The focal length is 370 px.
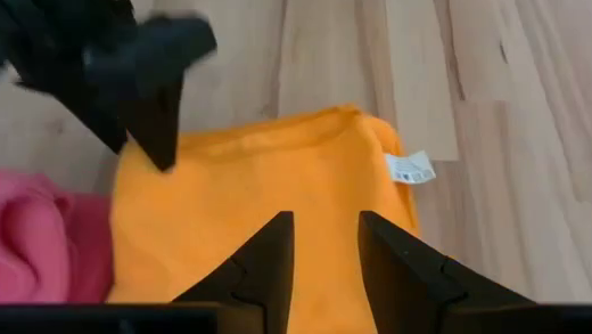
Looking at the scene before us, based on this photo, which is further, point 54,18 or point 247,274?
point 54,18

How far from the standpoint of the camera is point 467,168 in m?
0.265

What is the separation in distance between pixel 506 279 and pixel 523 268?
0.014 meters

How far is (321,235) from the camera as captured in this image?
9.77 inches

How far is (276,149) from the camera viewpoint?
280mm

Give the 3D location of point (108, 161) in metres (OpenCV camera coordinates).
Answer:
(-0.151, -0.005, 0.296)

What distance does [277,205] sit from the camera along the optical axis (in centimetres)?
26.2

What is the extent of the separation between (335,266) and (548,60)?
0.246 metres

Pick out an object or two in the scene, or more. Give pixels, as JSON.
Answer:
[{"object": "orange towel", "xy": [265, 216]}]

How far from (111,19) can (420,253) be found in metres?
0.206

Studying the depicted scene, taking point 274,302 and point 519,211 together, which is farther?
point 519,211

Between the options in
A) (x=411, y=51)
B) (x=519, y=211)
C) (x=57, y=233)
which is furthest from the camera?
(x=411, y=51)

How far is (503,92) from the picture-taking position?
29.0 cm

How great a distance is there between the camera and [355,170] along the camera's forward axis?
257 millimetres

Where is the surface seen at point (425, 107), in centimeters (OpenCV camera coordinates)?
(10.3, -4.7, 29.1)

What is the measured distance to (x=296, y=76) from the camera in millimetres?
317

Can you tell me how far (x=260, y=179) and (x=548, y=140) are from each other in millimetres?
214

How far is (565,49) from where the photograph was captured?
30.3 cm
